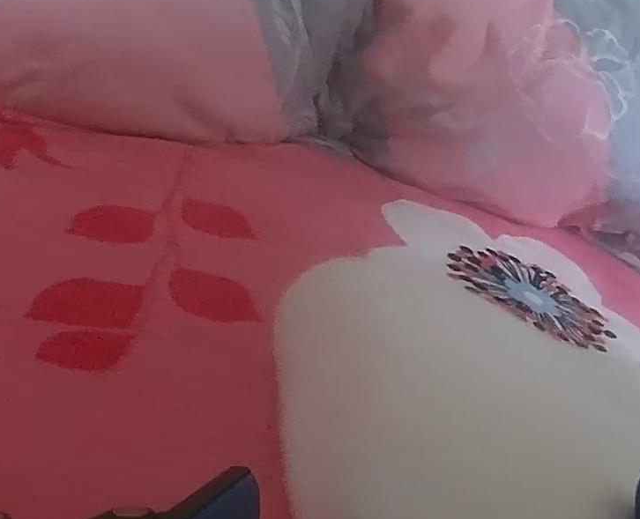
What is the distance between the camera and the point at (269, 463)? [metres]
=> about 0.219m
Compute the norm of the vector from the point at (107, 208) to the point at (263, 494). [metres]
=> about 0.214m
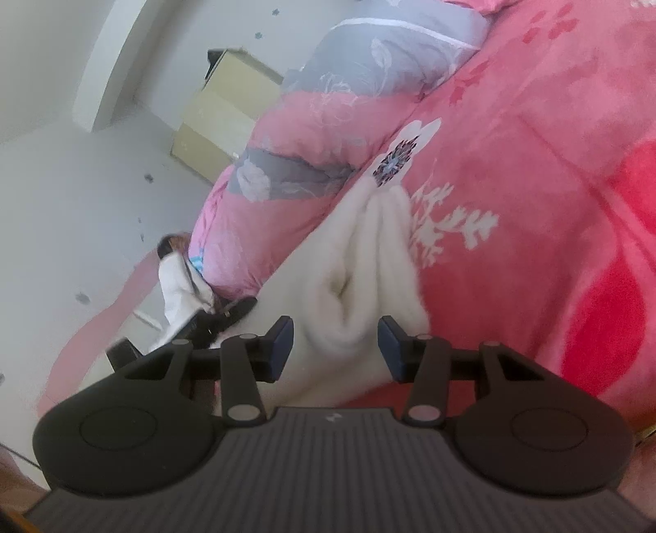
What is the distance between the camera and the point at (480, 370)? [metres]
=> about 0.074m
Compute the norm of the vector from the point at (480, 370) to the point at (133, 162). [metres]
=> about 2.909m
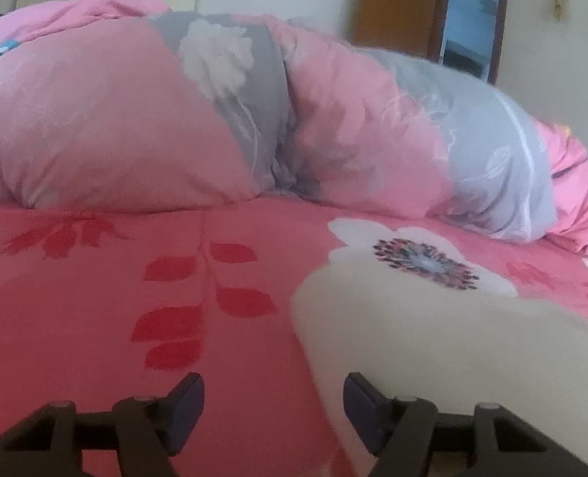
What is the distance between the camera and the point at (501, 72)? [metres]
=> about 1.794m
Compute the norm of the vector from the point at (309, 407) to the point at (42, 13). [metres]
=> about 0.534m
